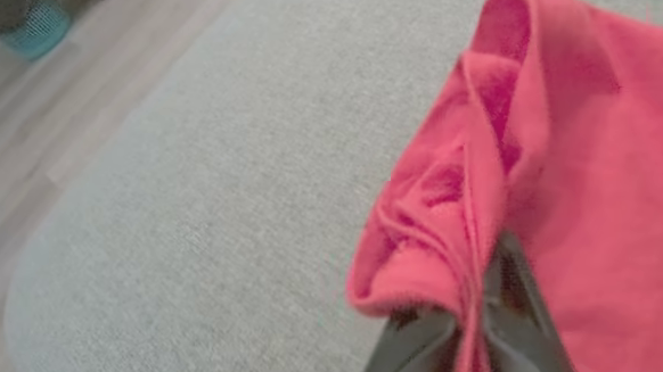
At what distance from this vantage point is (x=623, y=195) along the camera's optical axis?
144 mm

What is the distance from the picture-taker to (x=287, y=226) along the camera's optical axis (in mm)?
285

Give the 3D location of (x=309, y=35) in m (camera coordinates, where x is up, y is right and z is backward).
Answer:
(0.098, -0.013, -0.380)

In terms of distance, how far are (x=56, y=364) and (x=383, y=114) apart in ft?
0.746

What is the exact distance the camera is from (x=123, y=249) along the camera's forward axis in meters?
0.360

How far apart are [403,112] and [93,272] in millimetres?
210

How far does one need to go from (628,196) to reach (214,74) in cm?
33.0

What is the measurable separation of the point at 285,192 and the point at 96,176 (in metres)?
0.190

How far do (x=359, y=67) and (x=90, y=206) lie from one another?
0.208m

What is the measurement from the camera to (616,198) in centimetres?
14.4

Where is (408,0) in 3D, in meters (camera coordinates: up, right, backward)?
(0.113, 0.047, -0.343)

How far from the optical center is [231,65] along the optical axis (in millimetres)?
412

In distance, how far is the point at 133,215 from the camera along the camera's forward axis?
371 millimetres

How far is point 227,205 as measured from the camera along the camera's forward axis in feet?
1.057

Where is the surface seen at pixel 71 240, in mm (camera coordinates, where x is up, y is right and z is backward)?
(-35, -162, -404)

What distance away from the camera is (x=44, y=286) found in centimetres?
39.5

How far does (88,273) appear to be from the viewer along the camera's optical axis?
0.370 m
